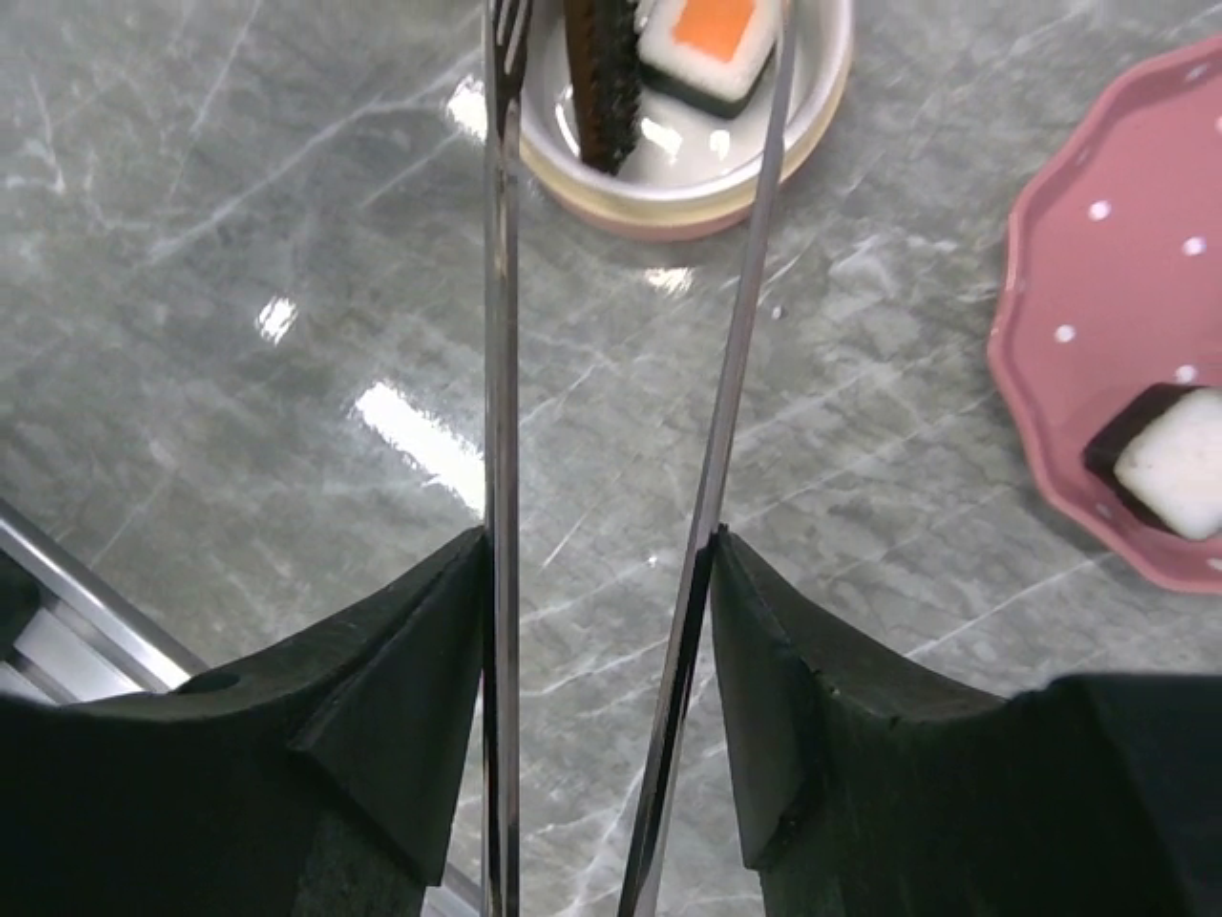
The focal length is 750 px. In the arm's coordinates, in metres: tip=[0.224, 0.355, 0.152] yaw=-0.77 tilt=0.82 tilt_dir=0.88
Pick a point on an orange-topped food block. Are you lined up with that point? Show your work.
Orange-topped food block: pixel (711, 35)
Going straight down, the gripper lands at: (644, 480)
Gap right in the picture ≈ 0.023 m
Gap up in the picture ≈ 0.147 m
Picture right, in the arm's axes = (cos(yaw), sin(yaw)) = (cos(-0.77), sin(-0.77)) = (0.718, -0.696)
Picture up, in the arm's axes = (-sin(yaw), cos(yaw)) = (0.696, 0.718)
Move = gap right × picture right + gap up × picture up = 0.023 × (0.718, -0.696) + 0.147 × (0.696, 0.718) = (0.119, 0.090) m
Goal = tip + move = (0.224, 0.355) + (0.119, 0.090) = (0.343, 0.445) m
Length of the move = √(0.119² + 0.090²) = 0.149 m
Lined up (within 0.02 m)? 0.149 ≥ 0.02, so no
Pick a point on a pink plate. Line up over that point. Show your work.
Pink plate: pixel (1108, 287)
Going straight down, the gripper lands at: (644, 480)
Gap right in the picture ≈ 0.165 m
Gap up in the picture ≈ 0.071 m
Picture right, in the arm's axes = (cos(yaw), sin(yaw)) = (cos(-0.77), sin(-0.77)) = (0.718, -0.696)
Picture up, in the arm's axes = (-sin(yaw), cos(yaw)) = (0.696, 0.718)
Move = gap right × picture right + gap up × picture up = 0.165 × (0.718, -0.696) + 0.071 × (0.696, 0.718) = (0.168, -0.064) m
Goal = tip + move = (0.224, 0.355) + (0.168, -0.064) = (0.392, 0.291) m
Length of the move = √(0.168² + (-0.064)²) = 0.180 m
Lined up before moving (within 0.02 m)? 0.180 ≥ 0.02, so no
